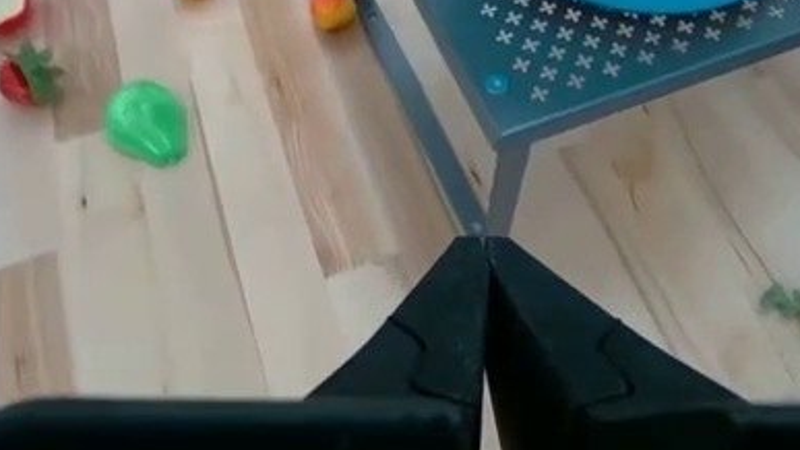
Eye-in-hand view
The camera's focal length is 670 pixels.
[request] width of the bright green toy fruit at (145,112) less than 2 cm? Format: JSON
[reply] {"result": false}
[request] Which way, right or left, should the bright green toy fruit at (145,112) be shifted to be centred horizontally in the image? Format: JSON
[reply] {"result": "right"}
